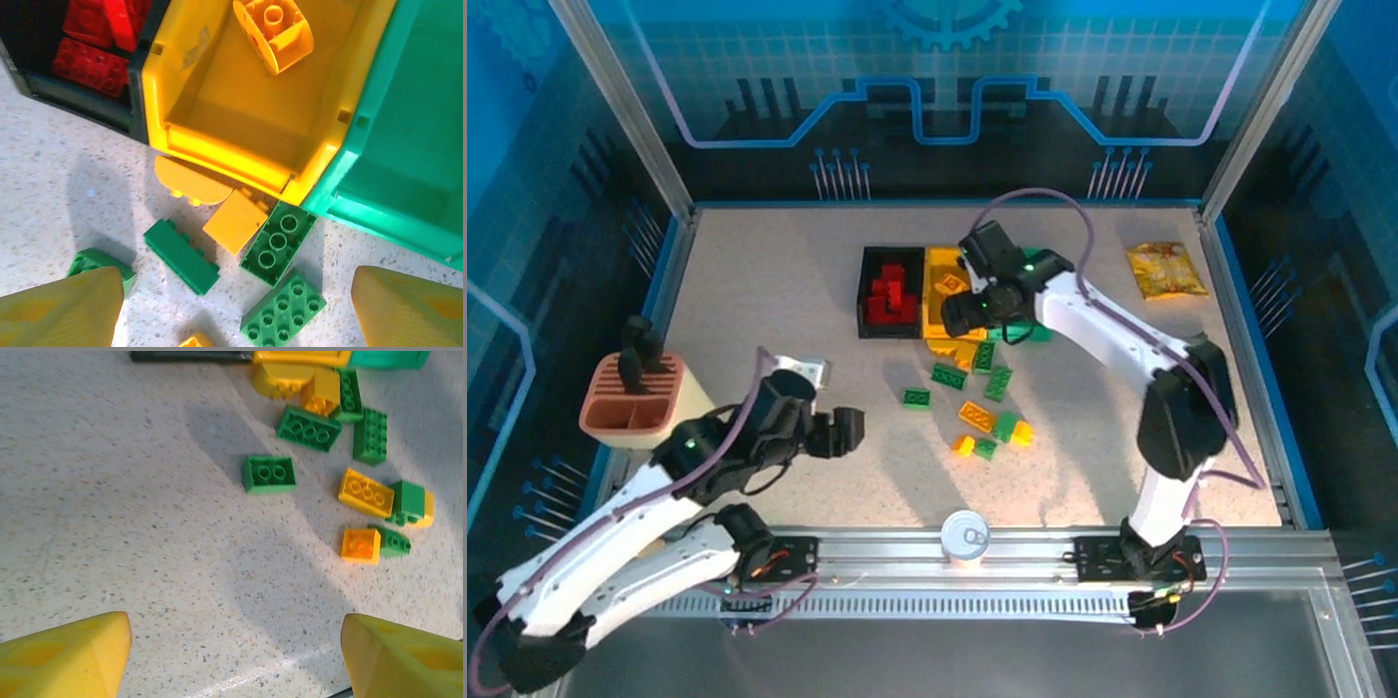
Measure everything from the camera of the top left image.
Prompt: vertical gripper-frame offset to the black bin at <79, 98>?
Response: Up: 0.032 metres.

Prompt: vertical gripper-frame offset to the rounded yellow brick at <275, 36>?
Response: Up: 0.073 metres.

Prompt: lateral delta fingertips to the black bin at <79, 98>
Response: Left: 0.117 metres.

